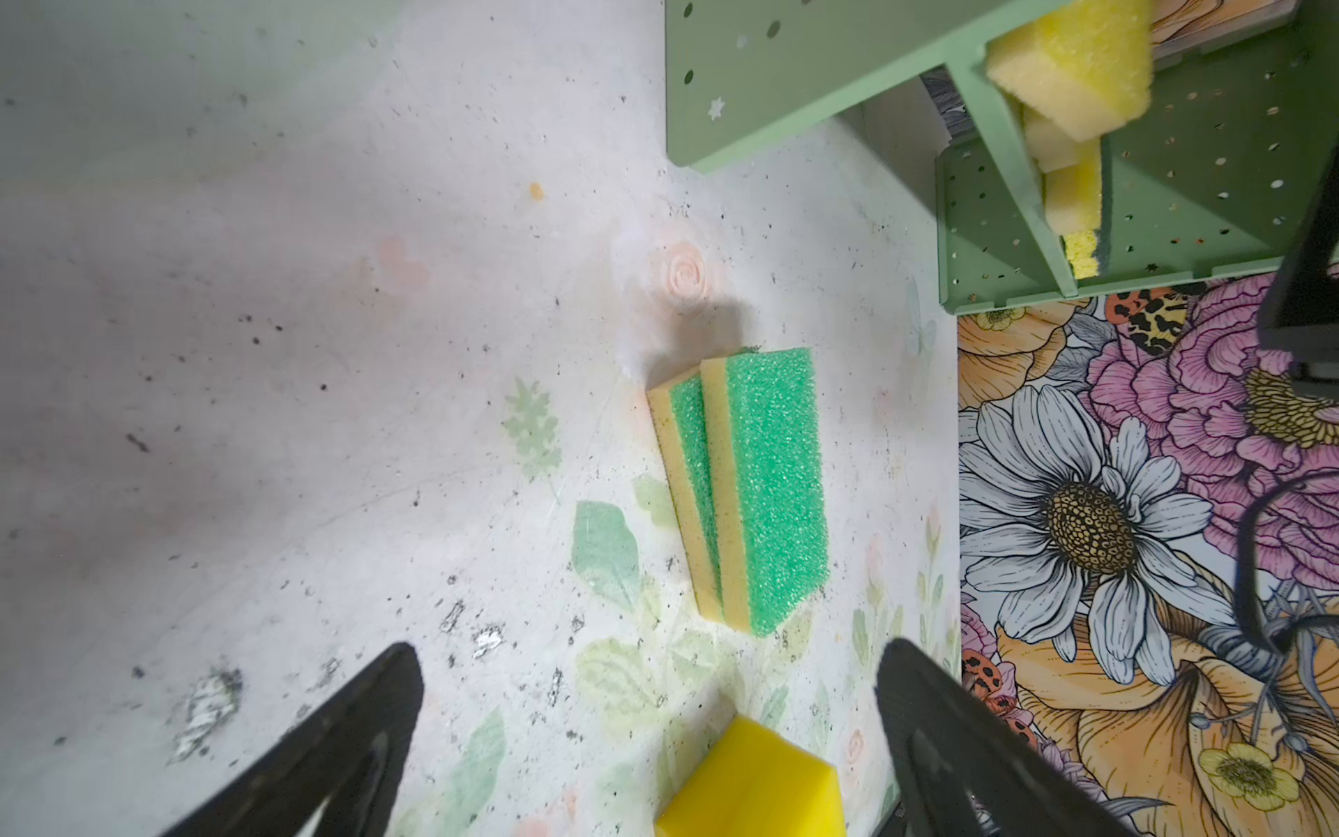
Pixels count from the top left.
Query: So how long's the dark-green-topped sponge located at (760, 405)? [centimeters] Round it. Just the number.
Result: 12
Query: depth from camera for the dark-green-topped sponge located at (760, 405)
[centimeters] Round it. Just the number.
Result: 21
